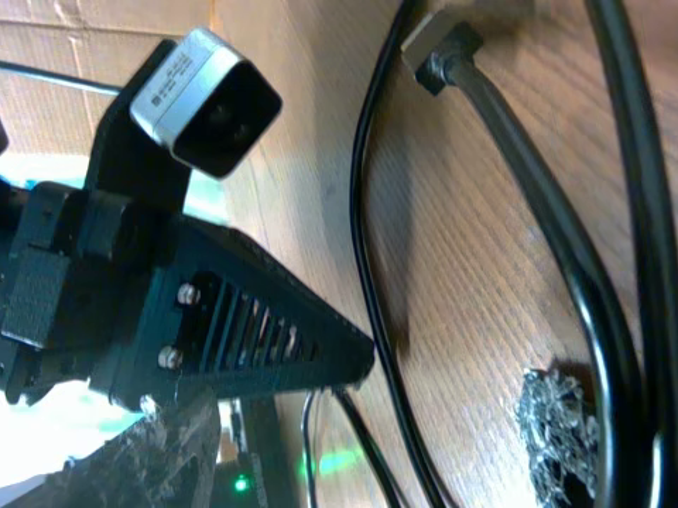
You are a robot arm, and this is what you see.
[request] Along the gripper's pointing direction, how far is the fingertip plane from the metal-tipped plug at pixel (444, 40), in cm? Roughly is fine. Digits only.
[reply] 3
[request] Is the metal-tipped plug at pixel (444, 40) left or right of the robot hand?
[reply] right
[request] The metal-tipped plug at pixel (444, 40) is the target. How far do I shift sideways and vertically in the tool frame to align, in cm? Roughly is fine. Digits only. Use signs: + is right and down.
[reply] (2, -7)
